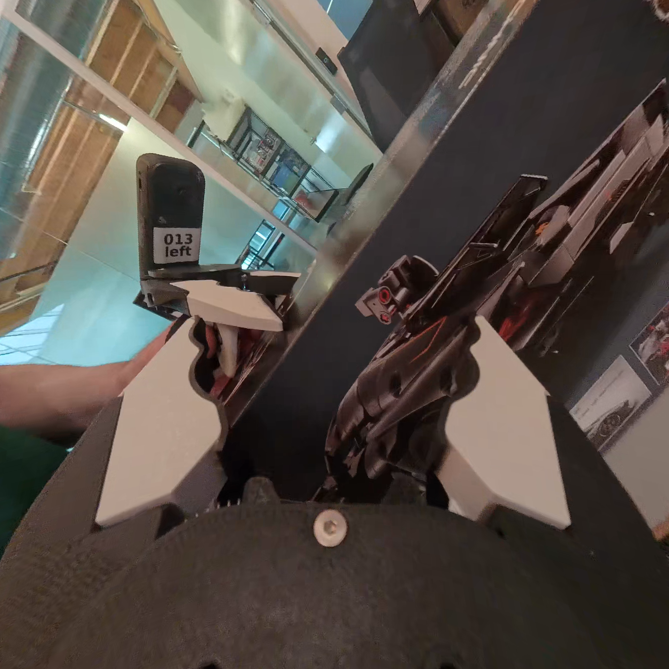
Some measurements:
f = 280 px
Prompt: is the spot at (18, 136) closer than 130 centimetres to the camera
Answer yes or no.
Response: No.

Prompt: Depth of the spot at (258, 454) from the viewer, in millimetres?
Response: Estimated at 141 millimetres.

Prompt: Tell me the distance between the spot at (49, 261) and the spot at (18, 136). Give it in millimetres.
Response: It's about 1774 millimetres.

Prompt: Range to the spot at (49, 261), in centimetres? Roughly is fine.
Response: Approximately 340 centimetres.

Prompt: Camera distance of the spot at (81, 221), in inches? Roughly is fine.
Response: About 73 inches.

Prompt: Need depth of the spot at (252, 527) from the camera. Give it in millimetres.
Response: Looks like 49 millimetres.

